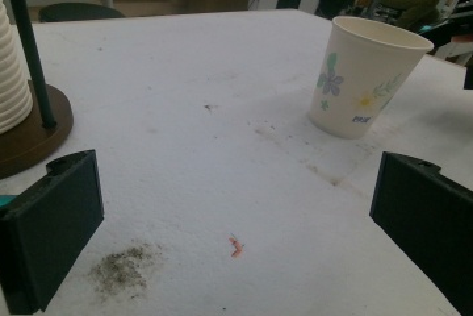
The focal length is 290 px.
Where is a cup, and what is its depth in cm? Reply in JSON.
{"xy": [367, 74], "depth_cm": 20.0}
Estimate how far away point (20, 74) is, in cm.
17.0
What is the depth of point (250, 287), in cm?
12.6
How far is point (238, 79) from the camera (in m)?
0.301
